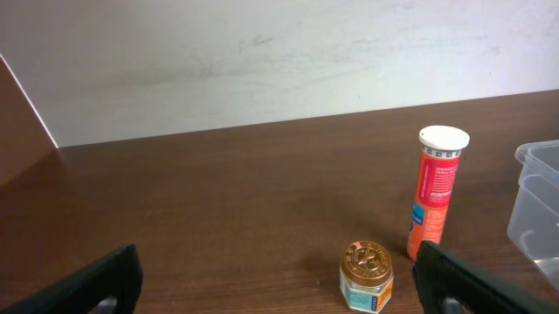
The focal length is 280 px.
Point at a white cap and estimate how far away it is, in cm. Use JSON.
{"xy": [441, 138], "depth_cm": 21.9}
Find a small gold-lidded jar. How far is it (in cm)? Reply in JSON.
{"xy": [365, 266], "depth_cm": 22.2}
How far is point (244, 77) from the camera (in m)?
0.596
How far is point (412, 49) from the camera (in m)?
0.561
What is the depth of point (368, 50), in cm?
56.4
